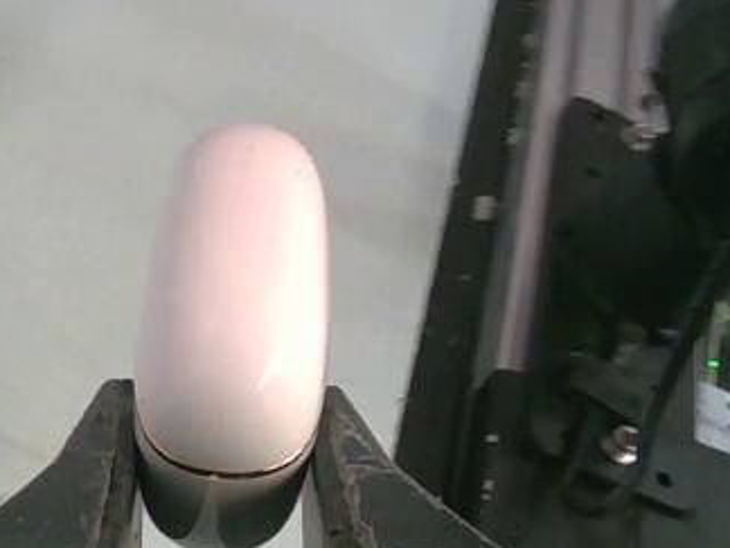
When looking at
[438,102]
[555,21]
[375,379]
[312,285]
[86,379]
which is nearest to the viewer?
[312,285]

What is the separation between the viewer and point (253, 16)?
433mm

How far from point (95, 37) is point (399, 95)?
138mm

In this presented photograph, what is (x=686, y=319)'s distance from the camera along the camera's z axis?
378mm

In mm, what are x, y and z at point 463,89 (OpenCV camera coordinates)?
(44, -86, 463)

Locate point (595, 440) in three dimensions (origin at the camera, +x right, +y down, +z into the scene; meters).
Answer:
(0.082, 0.061, 0.362)

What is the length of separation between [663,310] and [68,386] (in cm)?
22.5

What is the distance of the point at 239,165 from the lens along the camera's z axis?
0.403 ft

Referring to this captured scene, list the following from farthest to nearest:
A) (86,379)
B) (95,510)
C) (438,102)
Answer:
(438,102), (86,379), (95,510)

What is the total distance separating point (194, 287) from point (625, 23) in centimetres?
48.1

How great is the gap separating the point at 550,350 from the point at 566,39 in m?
0.205

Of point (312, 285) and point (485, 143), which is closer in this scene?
point (312, 285)

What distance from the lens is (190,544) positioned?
11.4 cm

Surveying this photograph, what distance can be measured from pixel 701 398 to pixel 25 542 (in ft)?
1.190

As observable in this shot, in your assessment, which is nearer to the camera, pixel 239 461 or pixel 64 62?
pixel 239 461

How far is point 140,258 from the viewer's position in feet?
1.108

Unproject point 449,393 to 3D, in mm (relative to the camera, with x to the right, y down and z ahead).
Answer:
(30, 46, 374)

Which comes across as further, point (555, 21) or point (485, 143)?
point (555, 21)

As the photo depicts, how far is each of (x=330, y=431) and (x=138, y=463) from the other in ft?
0.079

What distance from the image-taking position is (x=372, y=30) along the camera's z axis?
1.512 ft

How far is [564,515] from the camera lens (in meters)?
0.348

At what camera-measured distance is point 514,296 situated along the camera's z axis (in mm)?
400

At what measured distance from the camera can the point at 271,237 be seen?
4.68 inches
